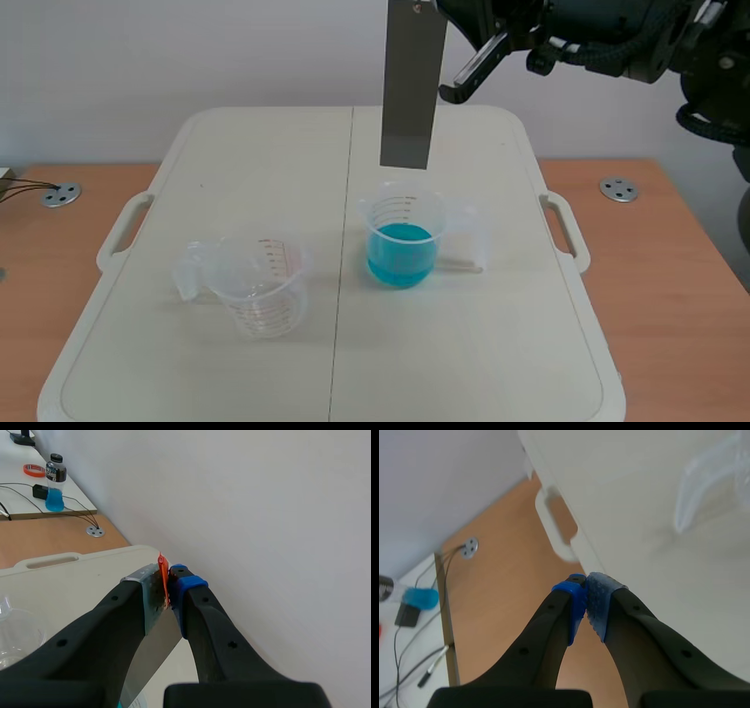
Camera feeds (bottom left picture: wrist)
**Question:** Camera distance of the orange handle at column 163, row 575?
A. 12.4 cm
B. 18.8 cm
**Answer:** A

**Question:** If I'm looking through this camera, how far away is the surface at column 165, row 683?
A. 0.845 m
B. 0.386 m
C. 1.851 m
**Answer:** B

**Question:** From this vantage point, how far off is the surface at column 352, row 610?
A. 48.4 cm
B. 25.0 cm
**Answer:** A

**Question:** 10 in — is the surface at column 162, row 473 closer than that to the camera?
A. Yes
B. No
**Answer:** B

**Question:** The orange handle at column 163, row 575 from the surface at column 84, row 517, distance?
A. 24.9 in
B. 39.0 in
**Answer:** B

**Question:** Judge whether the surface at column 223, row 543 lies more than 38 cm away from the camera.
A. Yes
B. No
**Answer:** A

